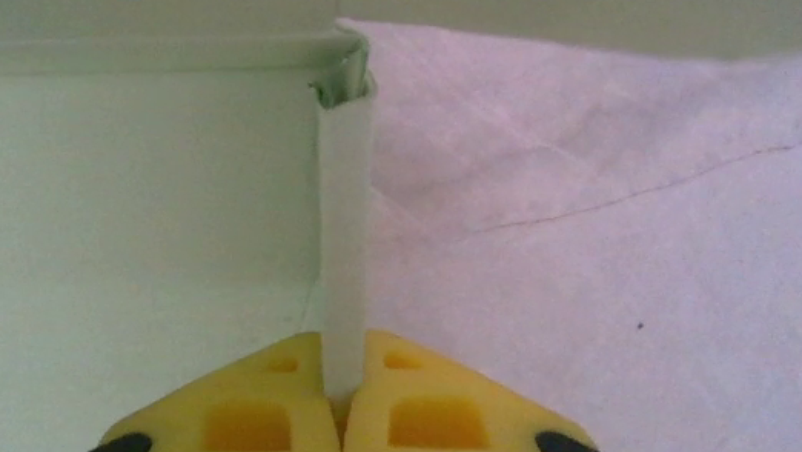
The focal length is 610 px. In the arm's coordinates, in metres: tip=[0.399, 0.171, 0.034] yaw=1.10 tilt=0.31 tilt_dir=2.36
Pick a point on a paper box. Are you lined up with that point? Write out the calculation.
Paper box: pixel (79, 231)
Where the gripper would land: (329, 311)
Gap right in the image ≈ -0.044 m
Gap up in the image ≈ 0.017 m
Image right, in the arm's axes = (cos(yaw), sin(yaw)) = (cos(1.10), sin(1.10)) = (0.454, 0.891)
Image up, in the arm's axes = (-sin(yaw), cos(yaw)) = (-0.891, 0.454)
Move = gap right × image right + gap up × image up = -0.044 × (0.454, 0.891) + 0.017 × (-0.891, 0.454) = (-0.035, -0.031) m
Target = tip + move = (0.399, 0.171) + (-0.035, -0.031) = (0.364, 0.140) m
Distance to move = √((-0.035)² + (-0.031)²) = 0.047 m
Lined up (within 0.02 m)? 0.047 ≥ 0.02, so no
